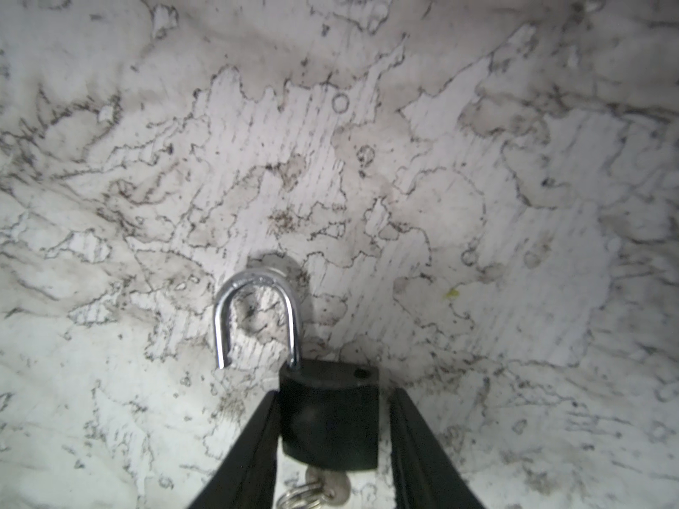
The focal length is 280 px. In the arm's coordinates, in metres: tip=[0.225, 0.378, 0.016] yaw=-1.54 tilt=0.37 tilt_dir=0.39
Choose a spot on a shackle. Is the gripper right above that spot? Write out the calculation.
Shackle: pixel (262, 276)
Spot straight below the gripper: (336, 406)
Error right in the image ≈ -0.024 m
Error up in the image ≈ 0.041 m
Image right, in the arm's axes = (cos(yaw), sin(yaw)) = (cos(-1.54), sin(-1.54)) = (0.031, -1.000)
Image up, in the arm's axes = (-sin(yaw), cos(yaw)) = (1.000, 0.031)
Move = error right × image right + error up × image up = -0.024 × (0.031, -1.000) + 0.041 × (1.000, 0.031) = (0.040, 0.025) m
New position = tip + move = (0.225, 0.378) + (0.040, 0.025) = (0.265, 0.403) m
Distance to move = √(0.040² + 0.025²) = 0.047 m
Lined up (within 0.02 m)? 0.047 ≥ 0.02, so no
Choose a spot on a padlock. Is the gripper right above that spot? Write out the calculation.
Padlock: pixel (330, 393)
Spot straight below the gripper: (336, 406)
Error right in the image ≈ -0.001 m
Error up in the image ≈ 0.011 m
Image right, in the arm's axes = (cos(yaw), sin(yaw)) = (cos(-1.54), sin(-1.54)) = (0.031, -1.000)
Image up, in the arm's axes = (-sin(yaw), cos(yaw)) = (1.000, 0.031)
Move = error right × image right + error up × image up = -0.001 × (0.031, -1.000) + 0.011 × (1.000, 0.031) = (0.011, 0.001) m
New position = tip + move = (0.225, 0.378) + (0.011, 0.001) = (0.236, 0.379) m
Distance to move = √(0.011² + 0.001²) = 0.011 m
Lined up (within 0.02 m)? 0.011 < 0.02, so yes
